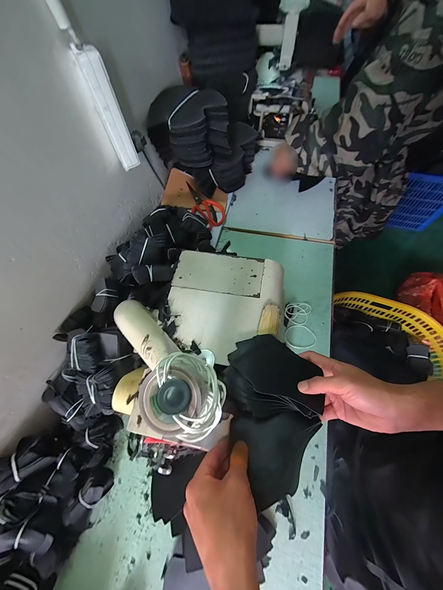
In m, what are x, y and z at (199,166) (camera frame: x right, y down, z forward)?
(-0.061, -0.361, 0.608)

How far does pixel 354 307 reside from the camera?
108.4 centimetres

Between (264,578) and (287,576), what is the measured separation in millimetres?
38

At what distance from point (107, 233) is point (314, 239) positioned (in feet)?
1.776

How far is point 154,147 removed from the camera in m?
0.580

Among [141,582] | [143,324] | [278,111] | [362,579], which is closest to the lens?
[143,324]

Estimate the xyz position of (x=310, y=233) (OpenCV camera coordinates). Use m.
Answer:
(0.256, -0.178, 0.623)

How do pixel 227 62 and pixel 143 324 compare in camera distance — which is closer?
pixel 143 324

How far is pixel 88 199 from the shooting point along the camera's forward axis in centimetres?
42.5

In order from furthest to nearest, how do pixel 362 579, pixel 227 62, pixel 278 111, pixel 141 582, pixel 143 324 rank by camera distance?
pixel 278 111 → pixel 227 62 → pixel 141 582 → pixel 362 579 → pixel 143 324

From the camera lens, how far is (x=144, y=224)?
0.576m

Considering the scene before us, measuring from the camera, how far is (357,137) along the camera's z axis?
465mm

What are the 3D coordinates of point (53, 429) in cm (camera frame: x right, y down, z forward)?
(-32.7, 26.3, 42.4)

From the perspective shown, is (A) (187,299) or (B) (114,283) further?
(B) (114,283)

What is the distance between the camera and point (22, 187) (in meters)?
0.324

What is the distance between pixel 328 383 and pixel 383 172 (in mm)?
643

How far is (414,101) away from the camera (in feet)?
1.321

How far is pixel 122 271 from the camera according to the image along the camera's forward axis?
47.9 cm

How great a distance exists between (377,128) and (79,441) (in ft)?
2.791

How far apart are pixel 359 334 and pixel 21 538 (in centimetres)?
119.1

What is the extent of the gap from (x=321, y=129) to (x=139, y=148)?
419 millimetres

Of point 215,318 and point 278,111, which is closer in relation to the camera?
point 215,318

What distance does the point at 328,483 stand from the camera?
1.286 feet
